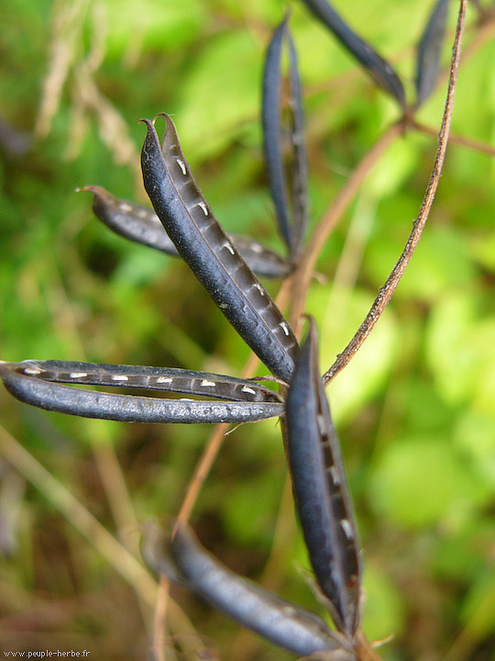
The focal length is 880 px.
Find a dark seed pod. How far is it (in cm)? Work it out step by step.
Pixel: (324, 491)
Edges: (313, 323), (348, 634)
Size in the image = √((348 − 313)² + (634 − 323)²) = 313 px
Physical size ≈ 2.5 cm
Distance = focal length × physical size ÷ size in the image = 880 × 2.5 ÷ 313 = 7.0 cm
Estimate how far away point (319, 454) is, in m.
0.069
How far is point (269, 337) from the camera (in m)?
0.075
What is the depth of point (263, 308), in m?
0.074
